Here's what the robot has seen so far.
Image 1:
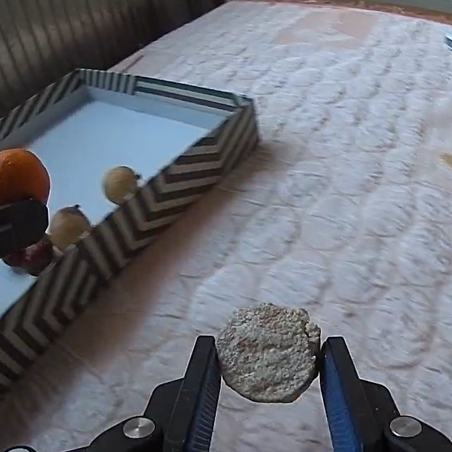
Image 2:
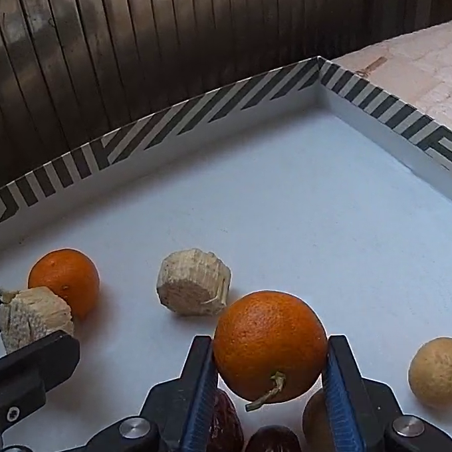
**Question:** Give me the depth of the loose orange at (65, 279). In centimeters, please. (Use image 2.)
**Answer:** Approx. 15.0 centimetres

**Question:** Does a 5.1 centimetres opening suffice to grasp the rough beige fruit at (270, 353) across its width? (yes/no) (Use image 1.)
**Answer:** Yes

